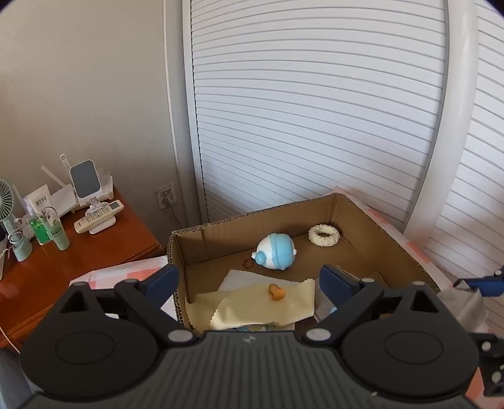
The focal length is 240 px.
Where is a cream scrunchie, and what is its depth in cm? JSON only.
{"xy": [324, 234], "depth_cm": 34.2}
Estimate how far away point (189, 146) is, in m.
0.835
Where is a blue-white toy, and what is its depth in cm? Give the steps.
Location: (276, 252)
Opposite edges: (259, 242), (294, 260)
Size in the image = sqrt((294 - 259)^2 + (260 - 242)^2) = 39 px
Actual size: about 4.7 cm
Distance from the camera = focal length * actual size / size in the image = 240 * 4.7 / 39 = 28.9 cm
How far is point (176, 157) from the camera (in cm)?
83.4
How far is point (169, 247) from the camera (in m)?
0.247
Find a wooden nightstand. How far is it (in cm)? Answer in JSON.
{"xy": [94, 252], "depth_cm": 40.3}
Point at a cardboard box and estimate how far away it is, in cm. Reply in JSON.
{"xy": [390, 242], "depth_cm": 24.4}
